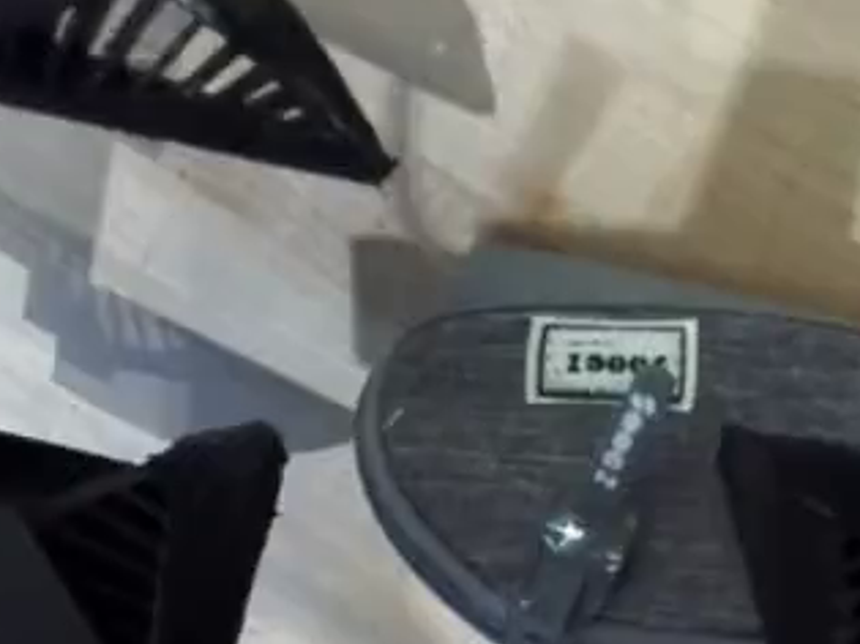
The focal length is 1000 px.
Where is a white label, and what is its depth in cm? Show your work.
Pixel: (585, 356)
Edge pixels: (527, 362), (694, 365)
Span in pixels = sqrt((694 - 527)**2 + (365 - 362)**2) = 167 px
True span ~ 3.8 cm
Distance = focal length * true span / span in pixels = 1000 * 3.8 / 167 = 22.8 cm
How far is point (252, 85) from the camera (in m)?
0.182
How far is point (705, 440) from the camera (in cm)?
21.8
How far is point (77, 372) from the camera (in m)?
0.312
